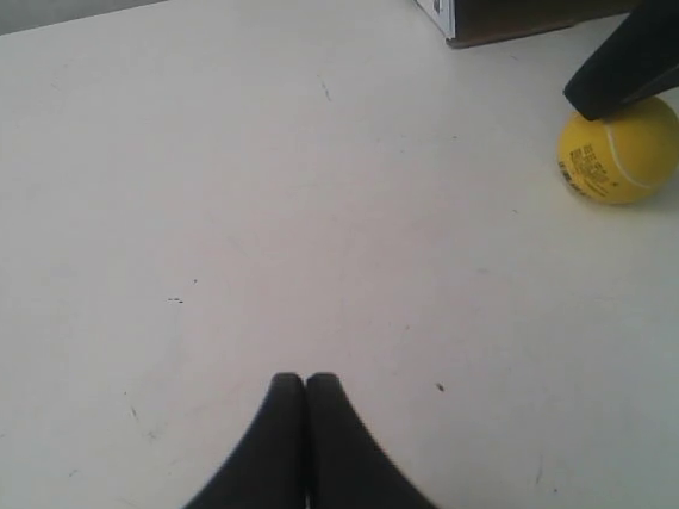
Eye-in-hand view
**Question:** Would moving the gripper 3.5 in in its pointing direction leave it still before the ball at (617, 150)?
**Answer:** yep

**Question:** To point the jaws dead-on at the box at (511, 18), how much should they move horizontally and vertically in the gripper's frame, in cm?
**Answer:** It's 16.2 cm right and 8.6 cm up in the gripper's frame.

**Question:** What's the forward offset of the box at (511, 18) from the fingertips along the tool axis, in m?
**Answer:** 0.382 m or so.

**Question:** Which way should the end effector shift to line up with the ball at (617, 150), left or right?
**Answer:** Easy: right.

